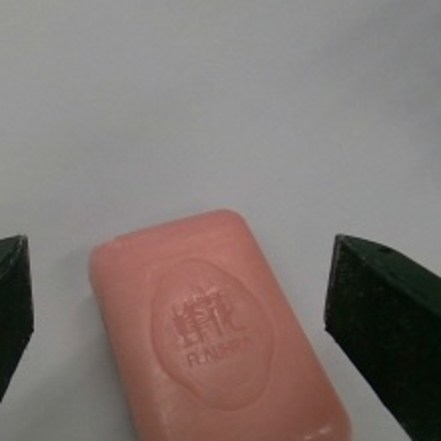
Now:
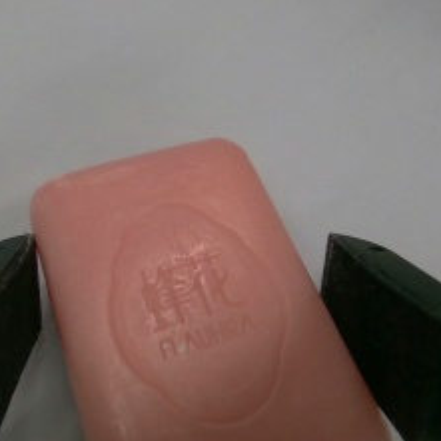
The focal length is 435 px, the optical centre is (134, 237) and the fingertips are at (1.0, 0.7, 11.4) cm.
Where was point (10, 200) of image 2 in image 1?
[69, 252]
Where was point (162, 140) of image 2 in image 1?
[182, 207]
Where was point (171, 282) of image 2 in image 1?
[193, 314]
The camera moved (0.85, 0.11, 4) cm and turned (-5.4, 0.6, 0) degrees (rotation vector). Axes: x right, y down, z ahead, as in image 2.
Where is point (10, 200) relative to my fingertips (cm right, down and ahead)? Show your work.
In image 1: (69, 252)
Lens distortion: small
With the camera's turn undone = (69, 252) rotated by (5.4, -0.6, 0) degrees = (64, 211)
Disparity in x = 64 - 10 = 54 px
Pixels from centre = 64 - 134 = -70 px
Depth = (focal length * move right - pixels from centre * move ahead) / disparity = (435 * 0.85 - (-70) * 4) / 54 = (369.75 - (-280)) / 54 = 649.75 / 54 = 12.0 cm
Right of the camera = (x - centre x) * depth / focal length = (10 - 134) * 12.0 / 435 = -3.4 cm
Down from the camera = (y - centre y) * depth / focal length = (200 - 237) * 12.0 / 435 = -1.0 cm
From the fingertips = (right, down, depth) - fingertips = (-3.4, -1.0, 12.0) - (1.0, 0.7, 11.4) = (-4.4, -1.7, 0.6) cm
Between the fingers? maybe
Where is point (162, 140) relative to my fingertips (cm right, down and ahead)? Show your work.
In image 1: (182, 207)
Lens distortion: small
With the camera's turn undone = (182, 207) rotated by (5.4, -0.6, 0) degrees = (178, 165)
Disparity in y = 165 - 140 = 25 px
Pixels from centre = 165 - 237 = -72 px
Depth = (focal length * move down - pixels from centre * move ahead) / disparity = (435 * 0.11 - (-72) * 4) / 25 = (47.85 - (-288)) / 25 = 335.85 / 25 = 13.4 cm
Right of the camera = (x - centre x) * depth / focal length = (162 - 134) * 13.4 / 435 = 0.9 cm
Down from the camera = (y - centre y) * depth / focal length = (140 - 237) * 13.4 / 435 = -3.0 cm
From the fingertips = (right, down, depth) - fingertips = (0.9, -3.0, 13.4) - (1.0, 0.7, 11.4) = (-0.1, -3.7, 2.0) cm
Between the fingers? no
